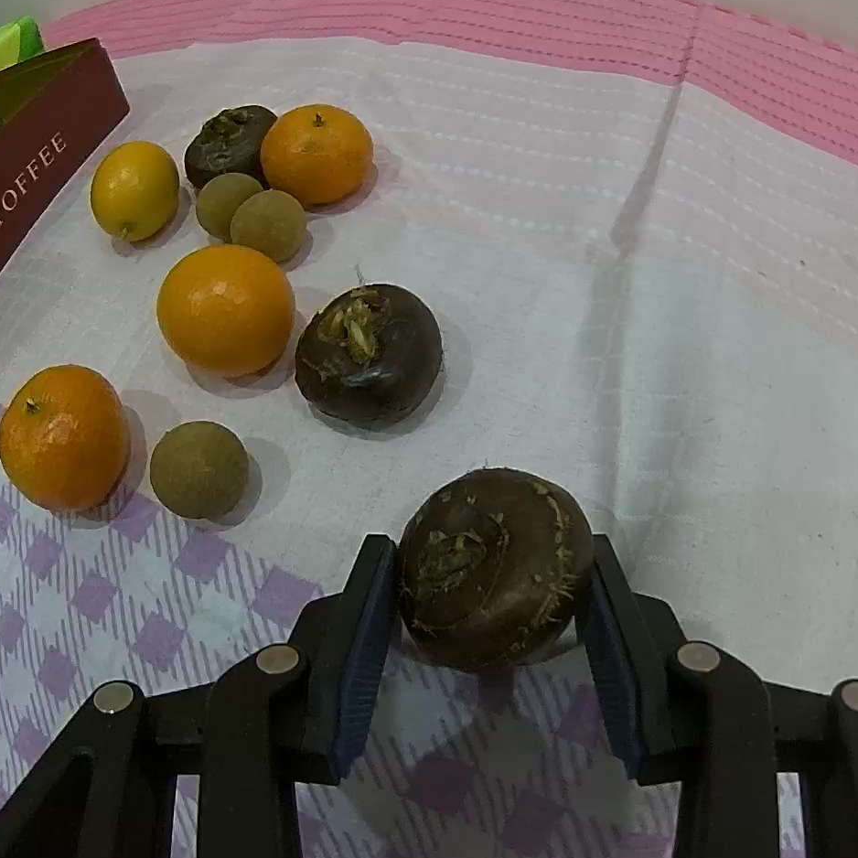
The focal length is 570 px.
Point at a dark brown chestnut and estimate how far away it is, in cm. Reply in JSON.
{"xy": [496, 567], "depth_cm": 9.8}
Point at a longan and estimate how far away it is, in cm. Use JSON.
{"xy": [198, 468], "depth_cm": 11.8}
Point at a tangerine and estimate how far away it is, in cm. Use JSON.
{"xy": [62, 436], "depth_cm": 11.0}
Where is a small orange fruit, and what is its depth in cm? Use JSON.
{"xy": [134, 191], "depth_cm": 16.1}
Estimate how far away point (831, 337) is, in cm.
15.7
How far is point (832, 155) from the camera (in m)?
0.210
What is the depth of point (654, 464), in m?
0.137
